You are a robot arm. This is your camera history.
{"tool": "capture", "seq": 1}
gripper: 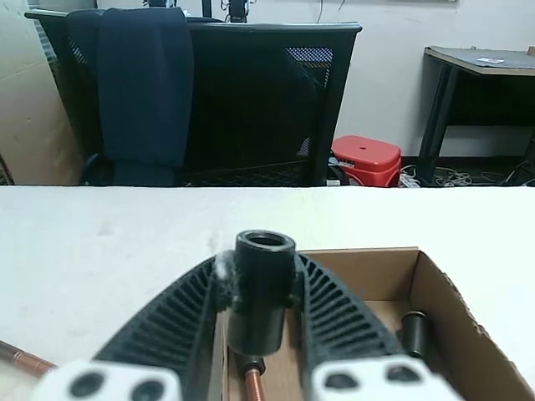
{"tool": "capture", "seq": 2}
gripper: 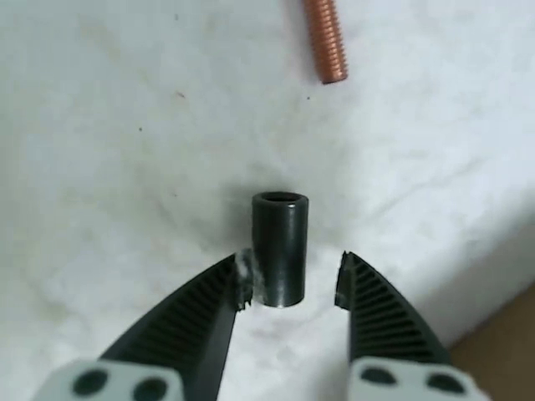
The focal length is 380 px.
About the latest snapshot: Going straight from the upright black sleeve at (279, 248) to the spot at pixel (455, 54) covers 0.09 metres.
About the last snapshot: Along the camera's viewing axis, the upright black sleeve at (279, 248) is 0.12 metres out.
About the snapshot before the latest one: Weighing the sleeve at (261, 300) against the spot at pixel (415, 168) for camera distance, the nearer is the sleeve at (261, 300).
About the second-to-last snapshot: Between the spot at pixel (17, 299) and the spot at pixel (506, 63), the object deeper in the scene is the spot at pixel (506, 63).
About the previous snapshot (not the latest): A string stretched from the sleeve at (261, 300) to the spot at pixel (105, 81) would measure 0.50 metres.
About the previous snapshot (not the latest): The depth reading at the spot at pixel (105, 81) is 0.52 metres.
